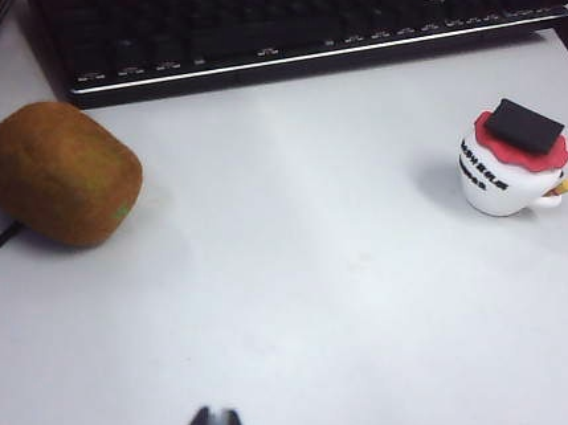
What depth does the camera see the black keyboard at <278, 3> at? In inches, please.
16 inches

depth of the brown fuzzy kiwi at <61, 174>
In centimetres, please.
25 centimetres

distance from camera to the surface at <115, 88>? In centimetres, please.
35 centimetres

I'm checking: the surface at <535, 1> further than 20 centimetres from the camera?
yes

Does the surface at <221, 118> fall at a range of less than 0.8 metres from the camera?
yes

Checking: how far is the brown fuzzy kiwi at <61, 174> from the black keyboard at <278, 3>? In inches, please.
9 inches

